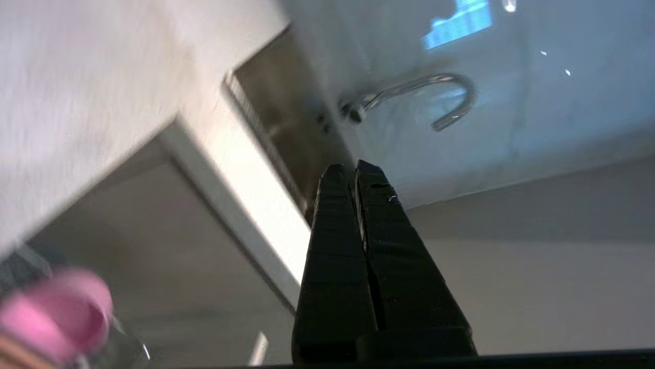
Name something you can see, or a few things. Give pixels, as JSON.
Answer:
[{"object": "blurred pink dish", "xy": [57, 313]}, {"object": "curved faucet", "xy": [426, 82]}]

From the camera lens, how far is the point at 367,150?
3.077 feet

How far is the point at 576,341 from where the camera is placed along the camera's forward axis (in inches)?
22.56

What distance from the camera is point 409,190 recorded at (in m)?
0.980

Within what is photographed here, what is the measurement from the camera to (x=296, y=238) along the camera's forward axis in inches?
20.24
